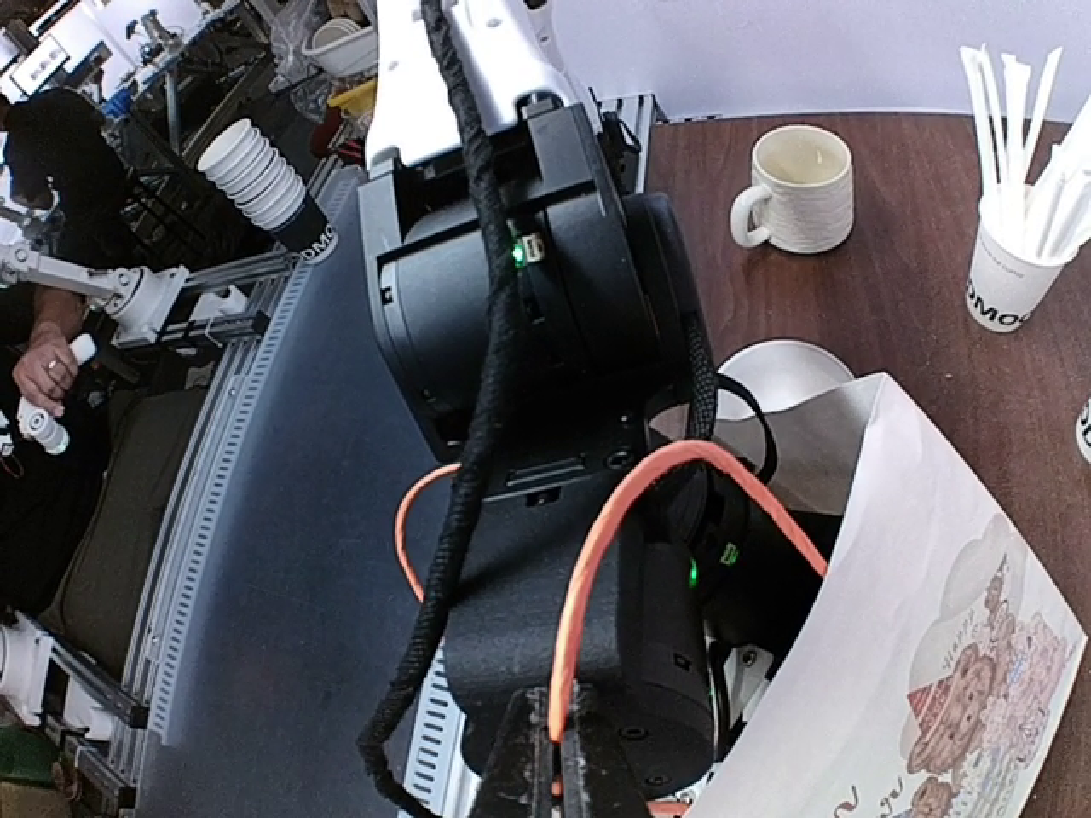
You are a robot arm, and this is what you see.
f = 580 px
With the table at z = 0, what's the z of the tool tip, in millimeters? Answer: Approximately 329 millimeters
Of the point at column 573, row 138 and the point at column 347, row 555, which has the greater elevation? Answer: The point at column 573, row 138
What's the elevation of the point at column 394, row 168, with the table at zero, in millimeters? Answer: Approximately 354 millimeters
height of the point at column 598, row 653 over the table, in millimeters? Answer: Approximately 334 millimeters
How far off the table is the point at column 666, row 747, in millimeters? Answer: Approximately 308 millimeters
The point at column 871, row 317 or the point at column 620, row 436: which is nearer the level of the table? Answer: The point at column 871, row 317
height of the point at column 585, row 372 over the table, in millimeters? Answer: Approximately 313 millimeters
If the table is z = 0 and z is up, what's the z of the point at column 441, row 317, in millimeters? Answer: Approximately 337 millimeters
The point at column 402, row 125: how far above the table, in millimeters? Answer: Approximately 359 millimeters
